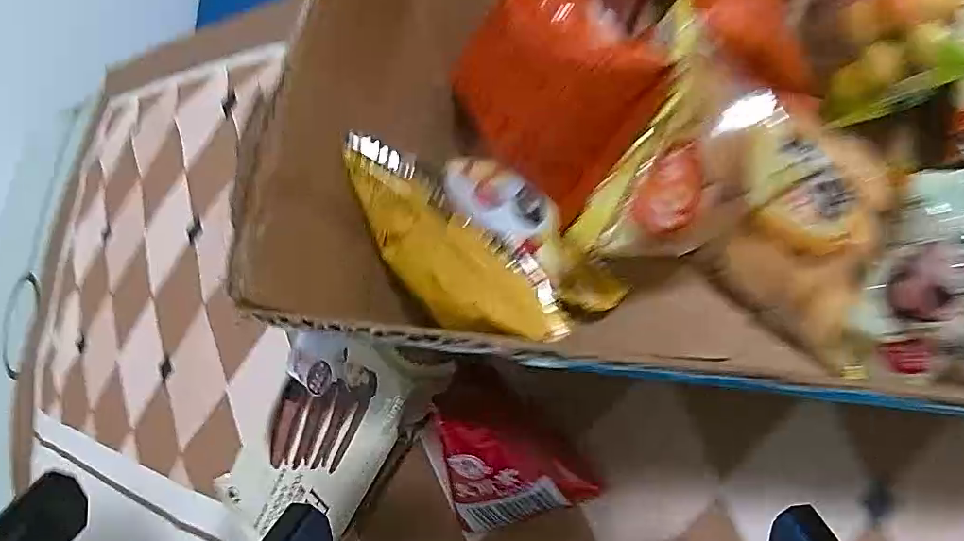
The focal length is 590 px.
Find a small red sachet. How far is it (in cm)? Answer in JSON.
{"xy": [501, 465], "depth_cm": 19.1}
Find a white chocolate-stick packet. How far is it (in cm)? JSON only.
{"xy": [318, 446], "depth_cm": 22.1}
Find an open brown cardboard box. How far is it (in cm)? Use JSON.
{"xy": [402, 21], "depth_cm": 17.9}
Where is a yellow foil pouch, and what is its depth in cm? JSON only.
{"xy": [449, 255], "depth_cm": 16.4}
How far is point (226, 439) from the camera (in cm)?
26.8
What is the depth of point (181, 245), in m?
0.30
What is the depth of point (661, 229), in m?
0.16
